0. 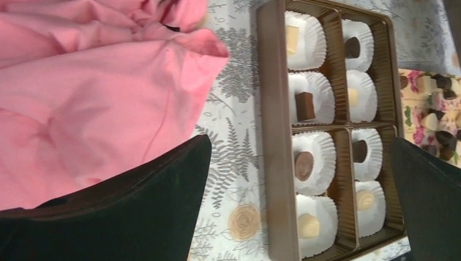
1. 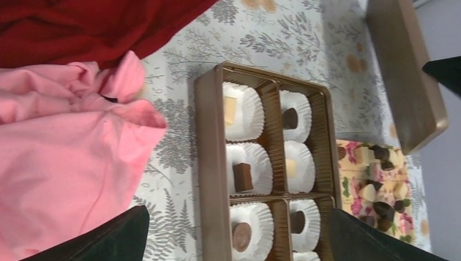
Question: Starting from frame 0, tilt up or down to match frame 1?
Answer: up

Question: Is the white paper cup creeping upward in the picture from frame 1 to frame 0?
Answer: yes

